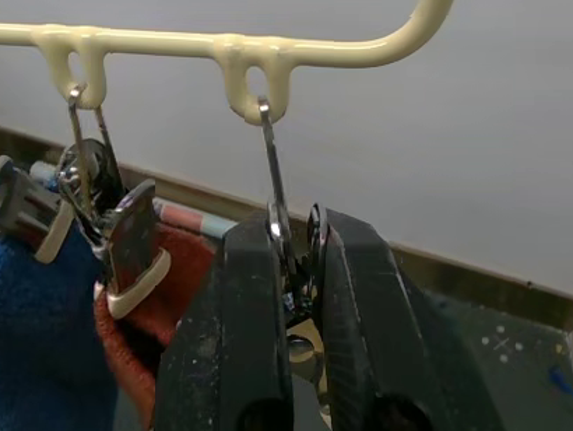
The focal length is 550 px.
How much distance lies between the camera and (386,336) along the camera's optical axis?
0.07m

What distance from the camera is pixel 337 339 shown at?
0.08 metres

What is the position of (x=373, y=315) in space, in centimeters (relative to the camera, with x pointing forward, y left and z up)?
(7.1, -1.1, -1.2)

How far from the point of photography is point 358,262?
0.08 meters

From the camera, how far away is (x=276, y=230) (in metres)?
0.10

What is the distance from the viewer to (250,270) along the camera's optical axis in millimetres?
79

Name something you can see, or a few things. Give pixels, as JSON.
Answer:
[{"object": "end clip", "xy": [288, 258]}]

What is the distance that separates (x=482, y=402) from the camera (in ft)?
0.22

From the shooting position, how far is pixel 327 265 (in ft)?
0.29

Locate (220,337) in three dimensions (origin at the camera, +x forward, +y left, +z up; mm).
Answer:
(69, 8, -15)

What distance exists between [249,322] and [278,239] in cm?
2.7

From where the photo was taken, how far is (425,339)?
69mm
